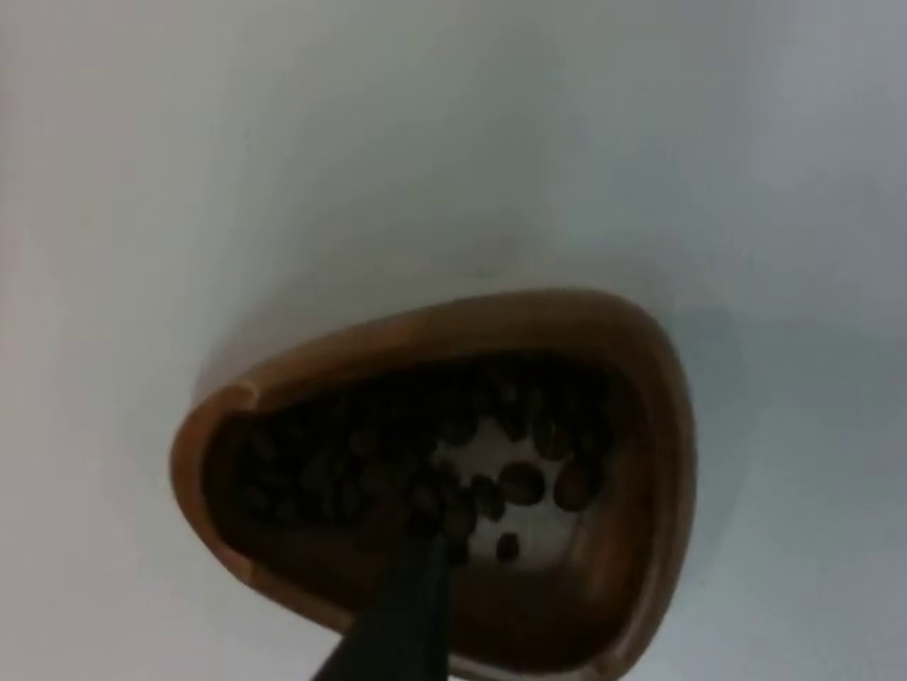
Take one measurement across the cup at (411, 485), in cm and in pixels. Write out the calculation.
Actual size ≈ 9.7 cm
Opposite edges: (173, 485), (695, 485)
Size in the image = 695 − 173 = 522 px
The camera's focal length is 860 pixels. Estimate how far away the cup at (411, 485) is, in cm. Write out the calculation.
Depth = focal length × actual size ÷ size in the image = 860 × 9.7 ÷ 522 = 16.0 cm
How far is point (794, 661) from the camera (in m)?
0.18
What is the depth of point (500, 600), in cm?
17.3
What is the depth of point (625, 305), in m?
0.16
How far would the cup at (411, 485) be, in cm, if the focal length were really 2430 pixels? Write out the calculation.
Depth = focal length × actual size ÷ size in the image = 2430 × 9.7 ÷ 522 = 45.2 cm
